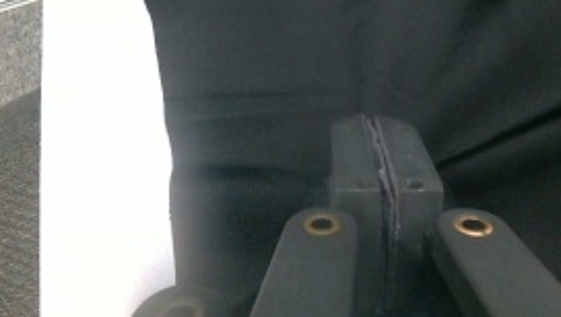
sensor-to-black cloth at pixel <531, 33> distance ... 12.7 centimetres
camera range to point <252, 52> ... 14.5 centimetres
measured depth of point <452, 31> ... 13.6 centimetres
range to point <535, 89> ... 11.4 centimetres
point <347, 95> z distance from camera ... 12.8 centimetres
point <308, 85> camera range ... 13.3 centimetres
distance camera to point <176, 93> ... 13.7 centimetres
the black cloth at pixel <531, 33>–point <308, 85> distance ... 7.0 centimetres
